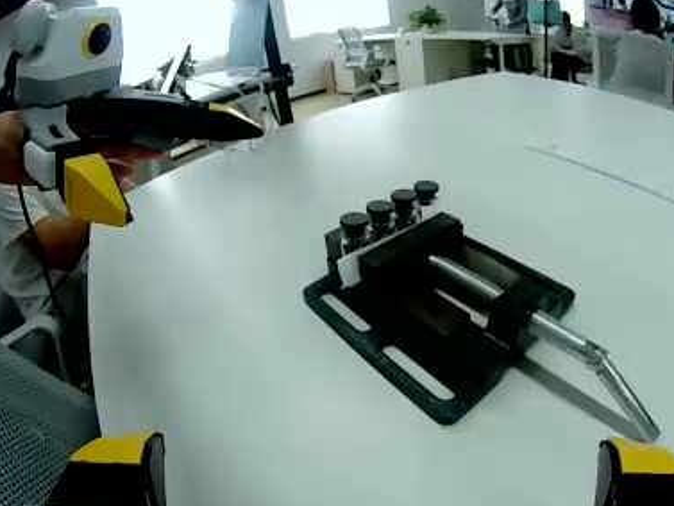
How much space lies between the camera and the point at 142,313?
0.305 m

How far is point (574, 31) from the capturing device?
2883 mm

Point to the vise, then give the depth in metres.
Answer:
(460, 328), 0.203 metres

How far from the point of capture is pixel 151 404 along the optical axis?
220 mm

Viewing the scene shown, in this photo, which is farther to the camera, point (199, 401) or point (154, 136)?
point (154, 136)

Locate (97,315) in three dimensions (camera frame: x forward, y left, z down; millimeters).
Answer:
(315, 236, 59)

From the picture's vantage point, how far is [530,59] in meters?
3.306

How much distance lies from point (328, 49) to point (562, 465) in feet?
16.055

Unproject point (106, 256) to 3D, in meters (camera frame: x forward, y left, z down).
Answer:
(0.413, 0.290, 0.003)

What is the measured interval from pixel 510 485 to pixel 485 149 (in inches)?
17.27

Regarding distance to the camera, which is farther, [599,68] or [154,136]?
[599,68]

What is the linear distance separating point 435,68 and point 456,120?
3.413 meters

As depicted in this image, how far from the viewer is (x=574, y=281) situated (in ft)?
0.799

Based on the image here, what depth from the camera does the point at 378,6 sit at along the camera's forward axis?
419.4 centimetres

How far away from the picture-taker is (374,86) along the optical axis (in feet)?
13.570

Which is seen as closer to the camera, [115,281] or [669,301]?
[669,301]

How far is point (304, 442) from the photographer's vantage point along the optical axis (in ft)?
0.610

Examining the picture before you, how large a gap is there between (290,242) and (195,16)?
4072 millimetres
